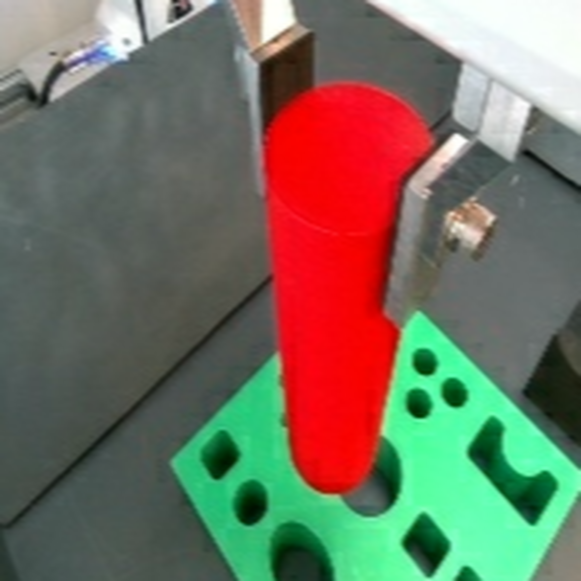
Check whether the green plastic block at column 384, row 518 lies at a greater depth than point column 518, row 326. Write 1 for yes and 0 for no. 0
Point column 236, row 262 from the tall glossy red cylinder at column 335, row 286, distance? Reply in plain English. It comes to 358mm.
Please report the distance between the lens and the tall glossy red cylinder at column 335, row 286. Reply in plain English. I'd estimate 138mm.
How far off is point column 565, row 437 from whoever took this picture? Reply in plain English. It's about 402mm away.
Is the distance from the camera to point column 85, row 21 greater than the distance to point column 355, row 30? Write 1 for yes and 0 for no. 1
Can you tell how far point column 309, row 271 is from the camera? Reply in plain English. 139mm.
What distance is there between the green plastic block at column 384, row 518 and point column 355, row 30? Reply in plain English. Around 508mm, point to point.
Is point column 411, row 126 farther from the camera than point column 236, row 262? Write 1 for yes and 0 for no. 0
